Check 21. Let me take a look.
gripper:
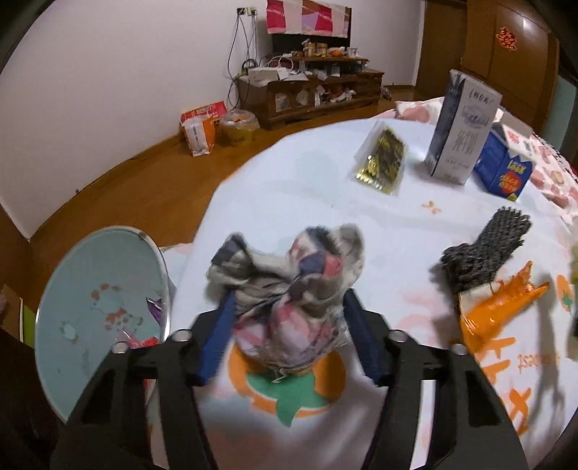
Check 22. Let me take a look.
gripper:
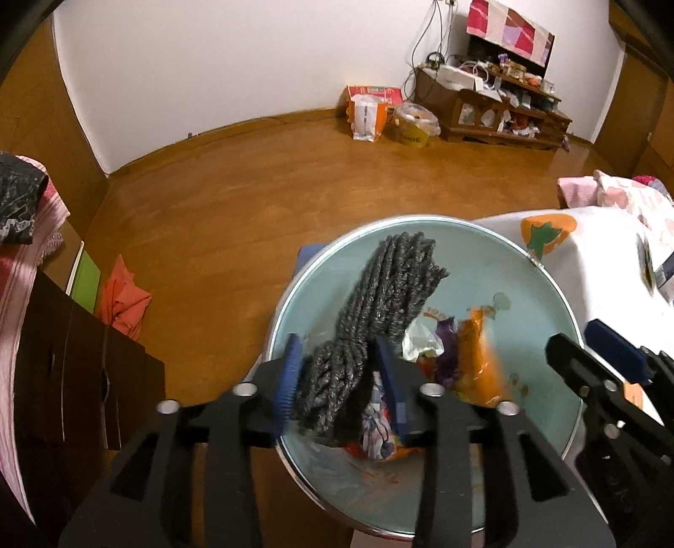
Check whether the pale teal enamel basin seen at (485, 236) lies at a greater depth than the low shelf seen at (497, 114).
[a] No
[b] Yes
a
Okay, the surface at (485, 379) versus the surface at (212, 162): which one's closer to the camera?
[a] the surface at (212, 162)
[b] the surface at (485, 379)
b
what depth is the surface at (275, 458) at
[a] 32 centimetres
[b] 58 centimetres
b
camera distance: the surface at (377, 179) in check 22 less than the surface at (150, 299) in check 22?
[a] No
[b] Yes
a
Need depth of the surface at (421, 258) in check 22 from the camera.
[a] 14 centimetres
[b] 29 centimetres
a
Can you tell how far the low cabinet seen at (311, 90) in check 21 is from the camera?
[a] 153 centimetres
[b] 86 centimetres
a
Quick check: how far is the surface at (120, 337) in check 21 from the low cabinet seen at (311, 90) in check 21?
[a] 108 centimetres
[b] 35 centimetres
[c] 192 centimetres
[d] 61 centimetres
c
